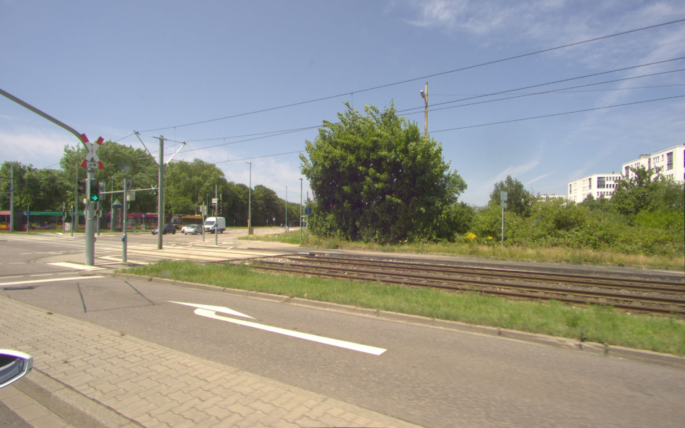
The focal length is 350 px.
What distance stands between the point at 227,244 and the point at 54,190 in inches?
2647

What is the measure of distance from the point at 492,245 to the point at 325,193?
13.5 meters

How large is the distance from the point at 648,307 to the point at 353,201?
20.6 metres

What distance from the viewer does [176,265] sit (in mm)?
11584

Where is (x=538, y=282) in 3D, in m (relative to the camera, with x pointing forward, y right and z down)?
(11.53, 6.43, 1.96)

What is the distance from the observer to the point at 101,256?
16.5 m

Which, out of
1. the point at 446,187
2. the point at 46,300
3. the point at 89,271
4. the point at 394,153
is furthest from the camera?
the point at 446,187

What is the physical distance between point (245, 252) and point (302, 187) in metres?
10.7

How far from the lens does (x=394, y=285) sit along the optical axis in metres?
10.4

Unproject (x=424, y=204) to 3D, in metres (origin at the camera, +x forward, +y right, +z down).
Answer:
(24.07, 5.56, -1.06)

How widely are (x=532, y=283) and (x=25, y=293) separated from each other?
13521mm

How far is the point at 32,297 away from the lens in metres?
6.93

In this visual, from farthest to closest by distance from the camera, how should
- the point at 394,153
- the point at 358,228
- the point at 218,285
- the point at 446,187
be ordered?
1. the point at 358,228
2. the point at 446,187
3. the point at 394,153
4. the point at 218,285

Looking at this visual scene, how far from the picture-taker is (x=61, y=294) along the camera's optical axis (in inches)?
288

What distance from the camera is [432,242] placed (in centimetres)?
2350

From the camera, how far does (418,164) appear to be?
22.3m

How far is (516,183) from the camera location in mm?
71950

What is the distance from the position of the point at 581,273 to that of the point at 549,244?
6.81m

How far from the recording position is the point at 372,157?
2417cm

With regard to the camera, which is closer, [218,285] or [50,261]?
[218,285]

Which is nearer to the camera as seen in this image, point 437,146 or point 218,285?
point 218,285

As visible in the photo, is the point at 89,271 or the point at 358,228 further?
the point at 358,228

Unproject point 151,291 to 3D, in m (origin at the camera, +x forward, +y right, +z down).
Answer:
(8.02, -4.39, 1.56)
